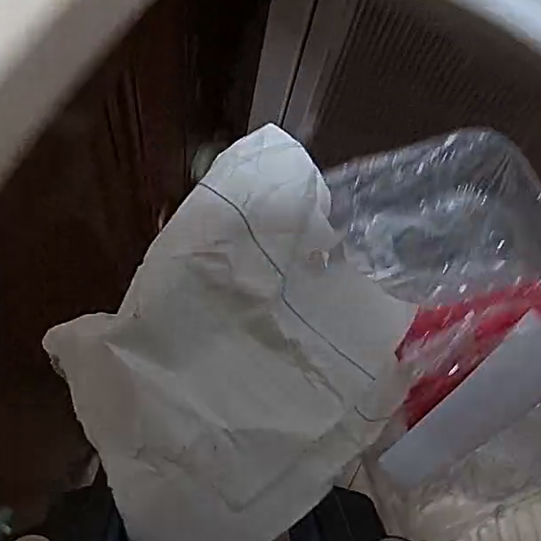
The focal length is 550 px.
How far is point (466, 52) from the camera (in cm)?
22.0
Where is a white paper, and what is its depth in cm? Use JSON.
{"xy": [242, 375], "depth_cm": 9.5}
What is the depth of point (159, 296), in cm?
9.8
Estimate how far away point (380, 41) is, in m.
0.24
